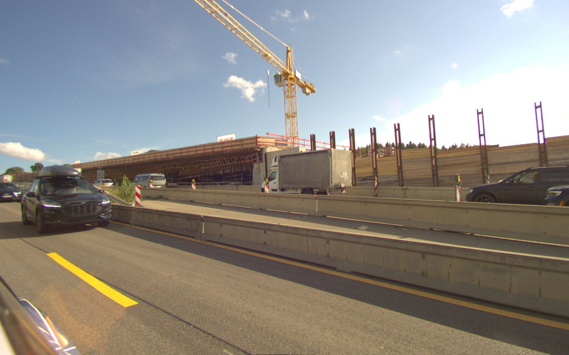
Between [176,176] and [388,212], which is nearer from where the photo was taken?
[388,212]

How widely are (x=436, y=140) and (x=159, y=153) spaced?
3865 cm

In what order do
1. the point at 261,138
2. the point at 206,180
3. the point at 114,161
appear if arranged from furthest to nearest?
the point at 114,161
the point at 206,180
the point at 261,138

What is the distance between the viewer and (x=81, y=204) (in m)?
9.19

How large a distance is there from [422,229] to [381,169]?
17.0 meters

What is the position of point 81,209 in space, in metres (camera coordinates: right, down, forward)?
(-6.25, 1.00, 9.33)

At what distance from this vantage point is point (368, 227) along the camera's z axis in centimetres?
865

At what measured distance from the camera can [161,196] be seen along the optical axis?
77.2 ft

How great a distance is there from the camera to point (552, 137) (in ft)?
58.6

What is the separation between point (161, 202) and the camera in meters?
20.3

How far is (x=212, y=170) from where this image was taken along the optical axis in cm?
4122

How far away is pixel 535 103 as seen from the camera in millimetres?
18399

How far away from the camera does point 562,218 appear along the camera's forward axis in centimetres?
605

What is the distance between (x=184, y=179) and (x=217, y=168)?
27.6 ft

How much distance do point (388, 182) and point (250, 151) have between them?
16.0 meters

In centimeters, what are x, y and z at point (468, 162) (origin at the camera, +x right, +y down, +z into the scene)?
(1305, -93, 2052)

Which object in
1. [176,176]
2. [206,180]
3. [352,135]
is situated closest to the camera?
[352,135]

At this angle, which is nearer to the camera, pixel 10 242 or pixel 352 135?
pixel 10 242

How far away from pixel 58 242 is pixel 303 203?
7.99 meters

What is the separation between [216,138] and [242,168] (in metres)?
4.93

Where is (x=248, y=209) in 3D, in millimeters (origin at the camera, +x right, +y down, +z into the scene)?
(-1625, 1610, 15044)

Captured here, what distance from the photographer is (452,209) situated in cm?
766

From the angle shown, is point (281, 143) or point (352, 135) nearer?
point (352, 135)
